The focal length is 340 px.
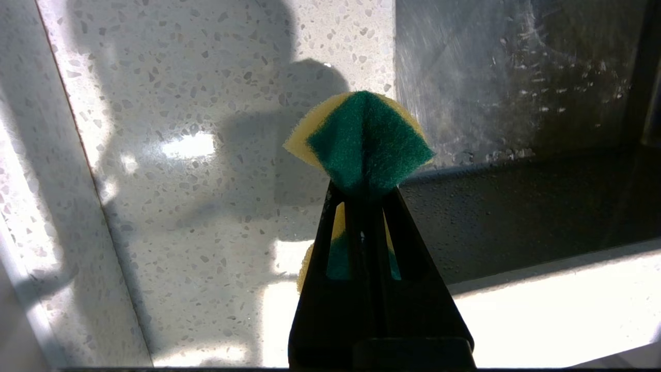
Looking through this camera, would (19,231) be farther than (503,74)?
No

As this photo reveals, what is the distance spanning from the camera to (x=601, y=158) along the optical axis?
0.47 m

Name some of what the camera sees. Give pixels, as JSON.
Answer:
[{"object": "green-and-yellow sponge", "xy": [361, 140]}]

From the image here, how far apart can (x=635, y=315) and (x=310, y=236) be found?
0.30m

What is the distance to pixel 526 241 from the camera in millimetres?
291

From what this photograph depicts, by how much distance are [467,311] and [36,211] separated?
247 mm

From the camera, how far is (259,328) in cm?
20.5

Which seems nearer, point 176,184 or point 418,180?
point 176,184

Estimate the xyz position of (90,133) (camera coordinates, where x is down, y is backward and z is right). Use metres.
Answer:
(-0.026, -0.153, -0.109)

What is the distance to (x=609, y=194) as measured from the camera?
0.37m

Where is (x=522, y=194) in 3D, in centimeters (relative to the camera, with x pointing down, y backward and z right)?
(0.4, -37.9, 22.2)

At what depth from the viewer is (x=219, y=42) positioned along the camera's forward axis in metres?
0.15

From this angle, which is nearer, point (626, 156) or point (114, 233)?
point (114, 233)

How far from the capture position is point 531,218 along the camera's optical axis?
1.080 feet

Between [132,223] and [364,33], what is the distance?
0.493ft

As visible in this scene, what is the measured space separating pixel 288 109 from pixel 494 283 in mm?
192

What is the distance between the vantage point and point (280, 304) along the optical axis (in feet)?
0.66

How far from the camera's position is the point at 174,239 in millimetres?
177
